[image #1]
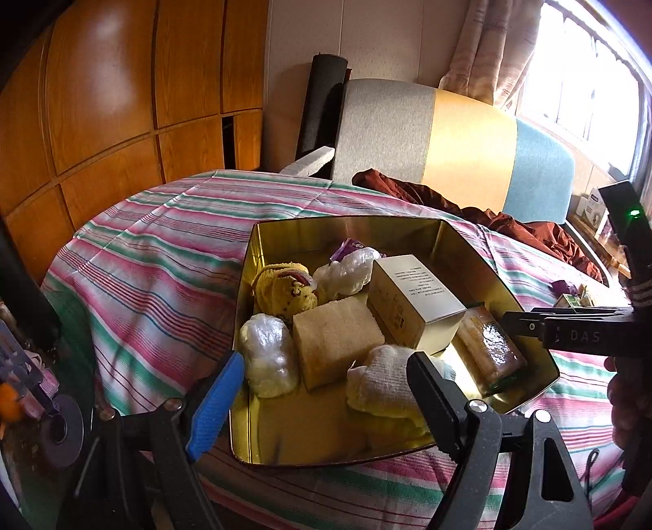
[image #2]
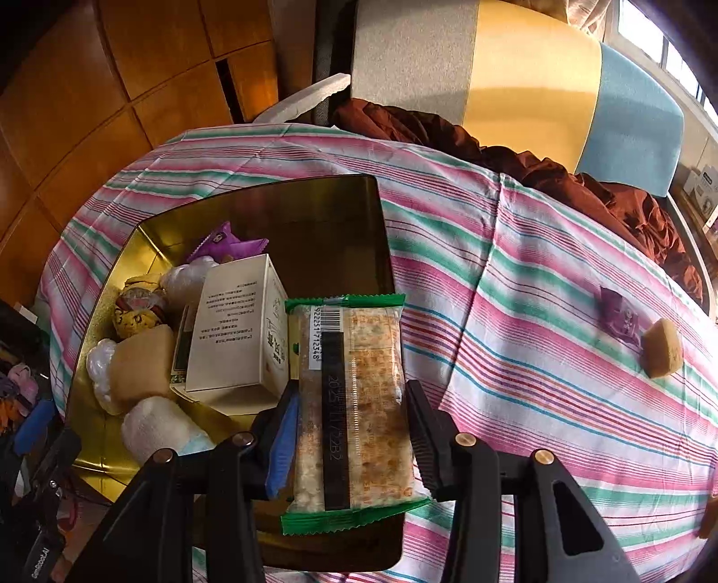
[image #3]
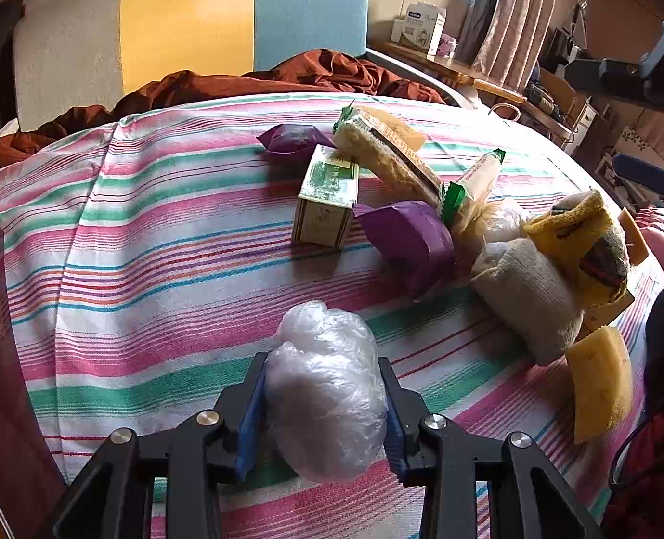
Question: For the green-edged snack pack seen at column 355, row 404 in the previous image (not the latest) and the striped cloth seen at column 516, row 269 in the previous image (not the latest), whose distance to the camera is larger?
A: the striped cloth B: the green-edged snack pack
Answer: A

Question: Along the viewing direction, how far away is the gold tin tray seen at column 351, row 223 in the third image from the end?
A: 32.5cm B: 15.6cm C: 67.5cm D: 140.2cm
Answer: A

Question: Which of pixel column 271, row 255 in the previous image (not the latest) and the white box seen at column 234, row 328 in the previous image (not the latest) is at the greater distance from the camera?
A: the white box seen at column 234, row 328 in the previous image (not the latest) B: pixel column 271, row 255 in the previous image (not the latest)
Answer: B

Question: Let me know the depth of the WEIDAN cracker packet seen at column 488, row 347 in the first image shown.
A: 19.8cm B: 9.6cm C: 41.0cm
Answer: A

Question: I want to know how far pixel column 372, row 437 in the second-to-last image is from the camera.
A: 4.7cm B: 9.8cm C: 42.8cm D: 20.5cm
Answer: B

